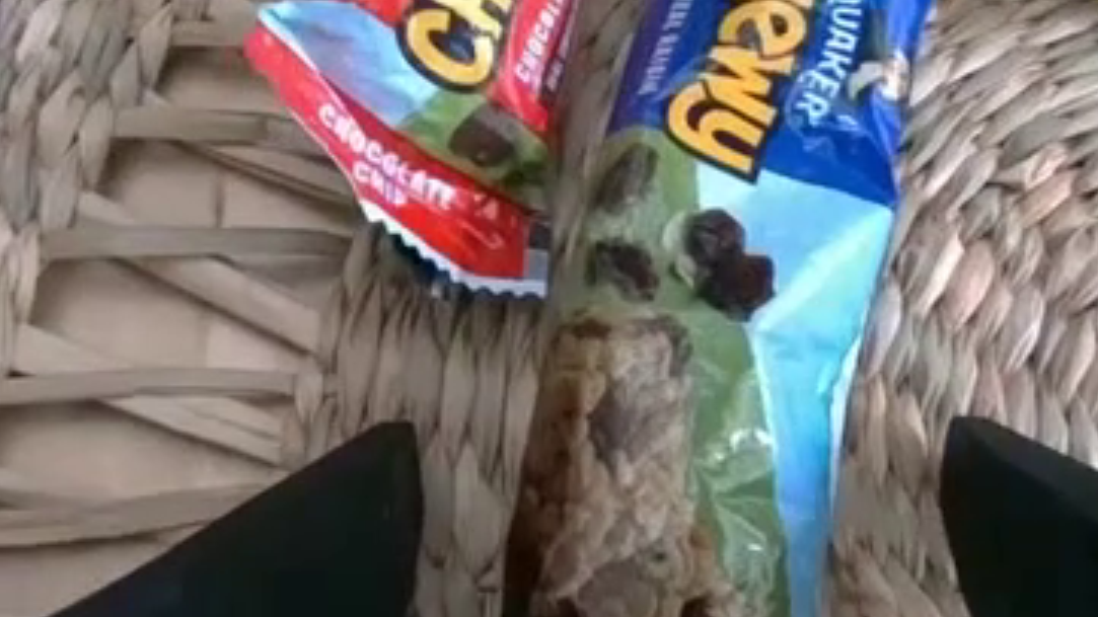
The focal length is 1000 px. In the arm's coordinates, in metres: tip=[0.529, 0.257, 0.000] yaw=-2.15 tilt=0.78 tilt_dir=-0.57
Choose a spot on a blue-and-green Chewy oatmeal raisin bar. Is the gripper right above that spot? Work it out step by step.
Blue-and-green Chewy oatmeal raisin bar: at (725, 290)
Spot straight below the gripper: (671, 462)
Gap right in the image ≈ 0.004 m
Gap up in the image ≈ 0.012 m
Image right, in the arm's axes = (cos(yaw), sin(yaw)) = (cos(-2.15), sin(-2.15)) = (-0.547, -0.837)
Image up, in the arm's axes = (-sin(yaw), cos(yaw)) = (0.837, -0.547)
Move = gap right · image right + gap up · image up = 0.004 · (-0.547, -0.837) + 0.012 · (0.837, -0.547) = (0.008, -0.010) m
Goal = tip + move = (0.529, 0.257) + (0.008, -0.010) = (0.537, 0.247) m
Distance to move = √(0.008² + (-0.010)²) = 0.013 m
Lined up (within 0.02 m)? 0.013 < 0.02, so yes
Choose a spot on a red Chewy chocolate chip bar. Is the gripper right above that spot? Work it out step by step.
Red Chewy chocolate chip bar: at (466, 16)
Spot straight below the gripper: (671, 462)
Gap right in the image ≈ -0.023 m
Gap up in the image ≈ 0.044 m
Image right, in the arm's axes = (cos(yaw), sin(yaw)) = (cos(-2.15), sin(-2.15)) = (-0.547, -0.837)
Image up, in the arm's axes = (-sin(yaw), cos(yaw)) = (0.837, -0.547)
Move = gap right · image right + gap up · image up = -0.023 · (-0.547, -0.837) + 0.044 · (0.837, -0.547) = (0.049, -0.005) m
Goal = tip + move = (0.529, 0.257) + (0.049, -0.005) = (0.578, 0.252) m
Distance to move = √(0.049² + (-0.005)²) = 0.049 m
Lined up (within 0.02 m)? 0.049 ≥ 0.02, so no
